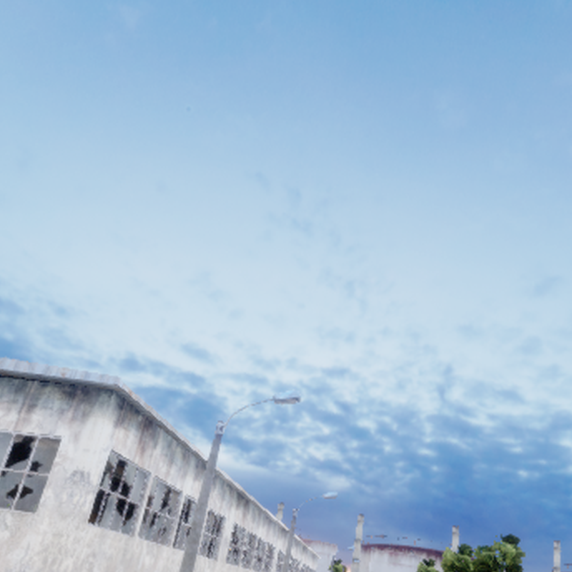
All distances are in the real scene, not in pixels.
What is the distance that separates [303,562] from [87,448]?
55.9 m

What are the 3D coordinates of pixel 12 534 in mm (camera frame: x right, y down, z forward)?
(-8679, 8124, 16755)

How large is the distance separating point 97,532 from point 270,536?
29984 millimetres

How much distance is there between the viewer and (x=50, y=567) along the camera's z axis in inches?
629

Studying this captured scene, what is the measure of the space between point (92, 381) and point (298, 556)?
51.1 metres

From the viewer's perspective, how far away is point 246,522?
3668cm

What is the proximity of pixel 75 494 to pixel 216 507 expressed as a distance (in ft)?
48.5

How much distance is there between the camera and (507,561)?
27.3 meters

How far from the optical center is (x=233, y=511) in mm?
33413

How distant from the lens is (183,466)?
2523 cm

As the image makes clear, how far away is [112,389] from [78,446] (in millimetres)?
2197

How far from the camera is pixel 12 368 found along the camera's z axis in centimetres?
1948

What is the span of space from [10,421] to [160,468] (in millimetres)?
6419

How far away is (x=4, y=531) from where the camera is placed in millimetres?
16861

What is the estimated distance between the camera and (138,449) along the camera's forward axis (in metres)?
20.9

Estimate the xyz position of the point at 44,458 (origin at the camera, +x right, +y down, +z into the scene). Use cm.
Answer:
(-1574, 1175, 3515)

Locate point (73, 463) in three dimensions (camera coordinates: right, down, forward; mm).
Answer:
(-7029, 6144, 17792)

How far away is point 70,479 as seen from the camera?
17.5 metres
